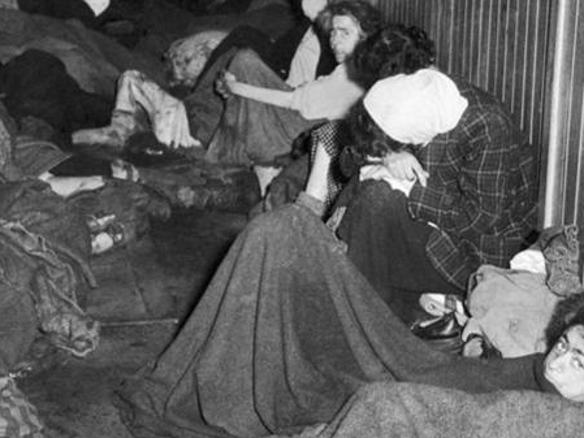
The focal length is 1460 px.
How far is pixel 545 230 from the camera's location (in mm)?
4910

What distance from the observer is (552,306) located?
4.53 m

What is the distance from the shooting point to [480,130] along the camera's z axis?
16.5ft

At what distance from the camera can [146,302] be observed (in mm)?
5777

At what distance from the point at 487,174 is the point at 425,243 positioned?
12.3 inches

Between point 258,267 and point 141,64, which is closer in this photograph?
point 258,267

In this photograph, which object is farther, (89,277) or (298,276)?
(89,277)

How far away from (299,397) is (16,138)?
3.24 meters

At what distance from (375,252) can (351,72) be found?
2.16 metres

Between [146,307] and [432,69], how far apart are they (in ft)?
4.87

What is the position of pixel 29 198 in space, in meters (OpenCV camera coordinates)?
(-1.07, -0.09, 5.96)

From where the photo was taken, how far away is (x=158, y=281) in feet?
19.8

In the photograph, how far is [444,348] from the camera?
488 centimetres

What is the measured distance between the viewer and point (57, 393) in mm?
4872

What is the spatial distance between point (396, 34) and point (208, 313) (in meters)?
1.25

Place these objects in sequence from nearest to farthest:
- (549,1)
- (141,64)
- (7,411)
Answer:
(7,411) < (549,1) < (141,64)

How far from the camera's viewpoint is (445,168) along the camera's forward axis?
5.10 meters

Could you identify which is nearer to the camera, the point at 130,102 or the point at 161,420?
the point at 161,420

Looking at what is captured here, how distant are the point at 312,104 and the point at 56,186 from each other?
1445 mm

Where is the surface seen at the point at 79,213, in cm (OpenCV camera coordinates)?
(-88, -2, 608)

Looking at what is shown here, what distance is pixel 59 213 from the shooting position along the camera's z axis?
19.4 ft

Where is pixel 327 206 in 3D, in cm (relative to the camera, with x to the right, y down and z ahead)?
(13, -5, 545)

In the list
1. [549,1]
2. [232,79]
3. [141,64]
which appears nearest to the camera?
[549,1]
